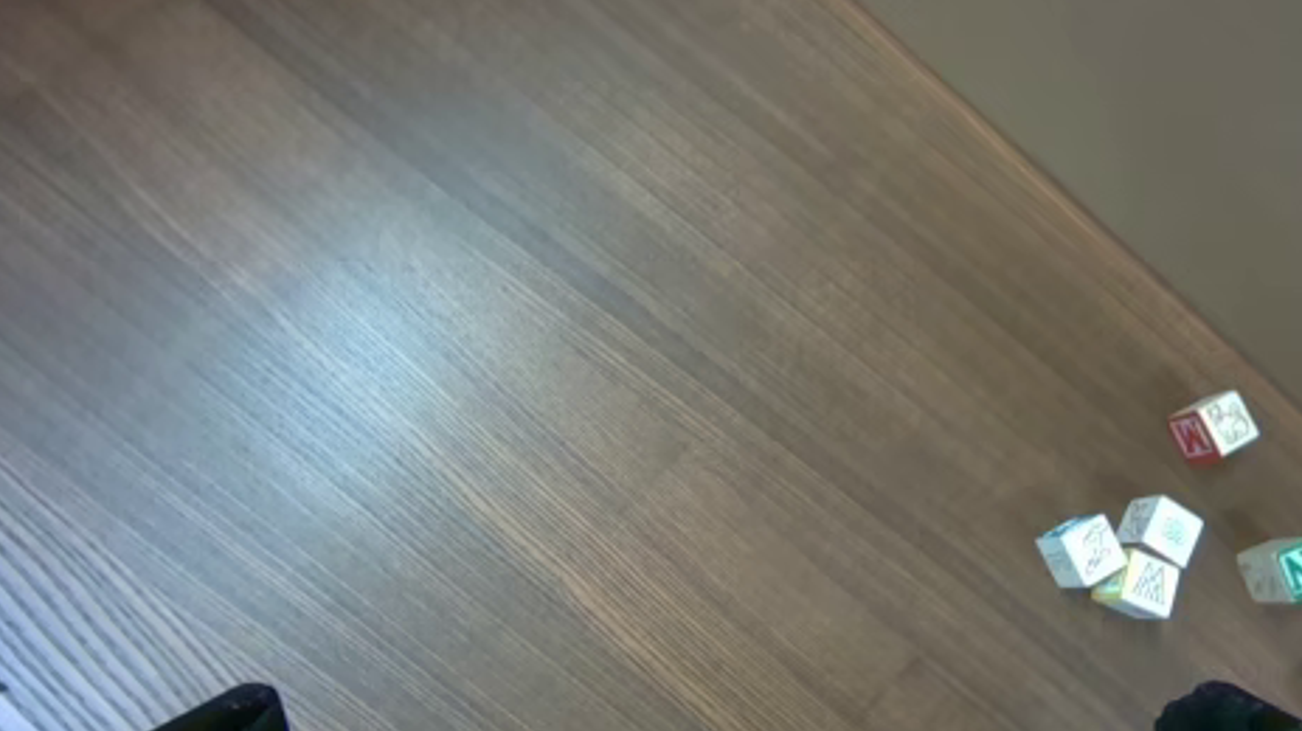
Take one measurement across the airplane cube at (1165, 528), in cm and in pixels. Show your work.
Real size ≈ 4.1 cm
Edges: (1126, 512), (1196, 541)
Size in pixels = √((1196 − 1126)² + (541 − 512)²) = 76 px
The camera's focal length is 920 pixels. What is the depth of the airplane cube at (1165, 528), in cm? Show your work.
Distance = focal length × real size / size in pixels = 920 × 4.1 / 76 = 49.6 cm
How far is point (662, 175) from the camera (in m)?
0.519
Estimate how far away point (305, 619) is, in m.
0.431
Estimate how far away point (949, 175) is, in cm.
55.8
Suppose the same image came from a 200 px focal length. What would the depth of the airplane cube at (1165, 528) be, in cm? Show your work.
Distance = focal length × real size / size in pixels = 200 × 4.1 / 76 = 10.8 cm
